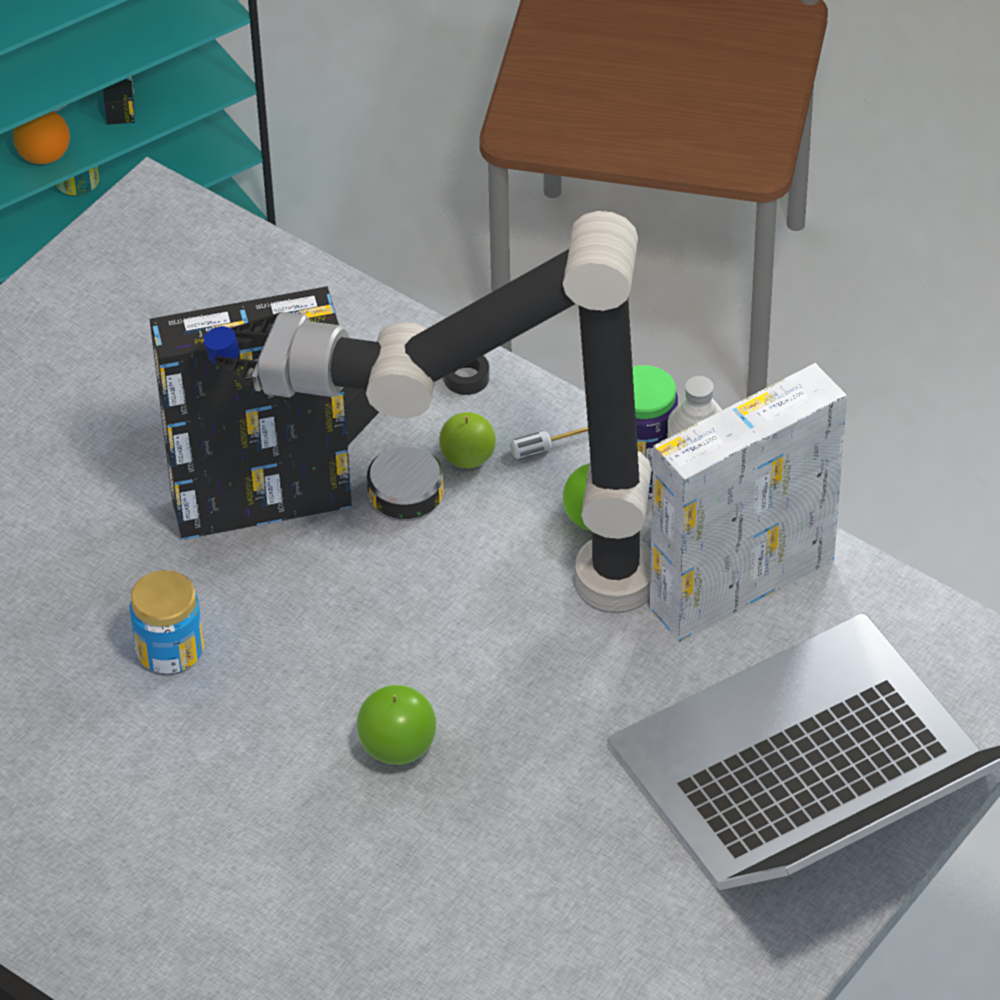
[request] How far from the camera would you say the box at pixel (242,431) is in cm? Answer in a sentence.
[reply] The box at pixel (242,431) is at a depth of 406 centimetres.
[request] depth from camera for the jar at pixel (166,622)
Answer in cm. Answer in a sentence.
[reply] From the lens, the jar at pixel (166,622) is about 398 centimetres away.
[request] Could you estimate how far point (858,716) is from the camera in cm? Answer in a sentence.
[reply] Point (858,716) sits 398 centimetres from the camera.
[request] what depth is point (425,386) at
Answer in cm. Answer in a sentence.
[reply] Looking through the camera, point (425,386) is about 381 centimetres away.
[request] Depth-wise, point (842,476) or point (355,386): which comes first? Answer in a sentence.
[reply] For point (842,476) versus point (355,386), closer to the camera is point (355,386).
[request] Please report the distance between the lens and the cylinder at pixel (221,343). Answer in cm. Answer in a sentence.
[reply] From the viewpoint of this photo, the cylinder at pixel (221,343) is 390 centimetres away.
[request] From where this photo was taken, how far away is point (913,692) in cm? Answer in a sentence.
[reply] The estimated depth of point (913,692) from the camera is 400 centimetres.
